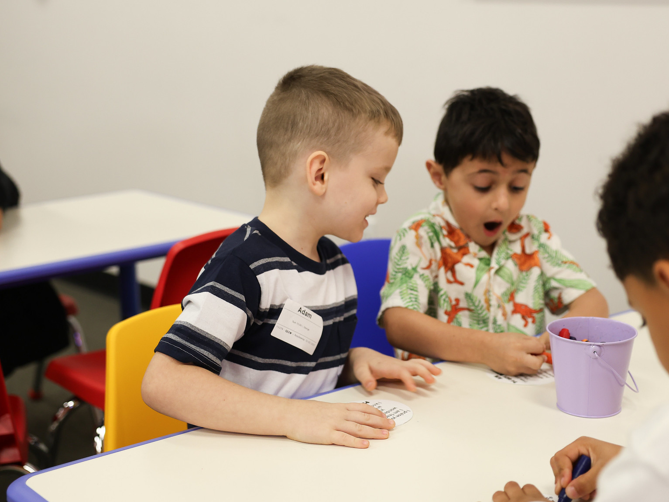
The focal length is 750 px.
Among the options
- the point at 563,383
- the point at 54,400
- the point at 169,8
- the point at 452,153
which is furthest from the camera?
the point at 169,8

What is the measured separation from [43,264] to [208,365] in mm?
1171

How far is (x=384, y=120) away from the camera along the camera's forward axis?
1337 millimetres

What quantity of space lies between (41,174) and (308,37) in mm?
2568

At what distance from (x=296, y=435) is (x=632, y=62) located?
177cm

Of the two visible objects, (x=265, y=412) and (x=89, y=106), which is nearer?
(x=265, y=412)

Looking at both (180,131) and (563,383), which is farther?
(180,131)

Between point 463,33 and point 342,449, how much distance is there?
199 centimetres

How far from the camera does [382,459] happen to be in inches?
40.5

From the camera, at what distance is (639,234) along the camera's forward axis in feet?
2.25

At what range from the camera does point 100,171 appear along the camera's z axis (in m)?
4.46

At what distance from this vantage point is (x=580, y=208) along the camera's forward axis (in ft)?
8.20

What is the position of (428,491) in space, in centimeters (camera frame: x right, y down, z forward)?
(12, 30, 95)

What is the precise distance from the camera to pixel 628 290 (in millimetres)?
764

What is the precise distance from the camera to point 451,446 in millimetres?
1067

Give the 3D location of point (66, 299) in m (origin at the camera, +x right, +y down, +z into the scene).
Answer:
(-1.03, 0.18, 2.92)

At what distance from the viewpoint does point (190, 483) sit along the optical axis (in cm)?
97

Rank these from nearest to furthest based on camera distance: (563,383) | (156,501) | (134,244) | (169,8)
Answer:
(156,501), (563,383), (134,244), (169,8)

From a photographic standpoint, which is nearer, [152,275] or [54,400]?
[54,400]

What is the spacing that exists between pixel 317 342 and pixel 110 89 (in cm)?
330

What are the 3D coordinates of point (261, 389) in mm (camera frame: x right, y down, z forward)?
(-125, 237, 1288)

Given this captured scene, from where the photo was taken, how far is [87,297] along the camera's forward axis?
4535 millimetres

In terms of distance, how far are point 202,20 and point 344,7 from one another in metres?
0.88
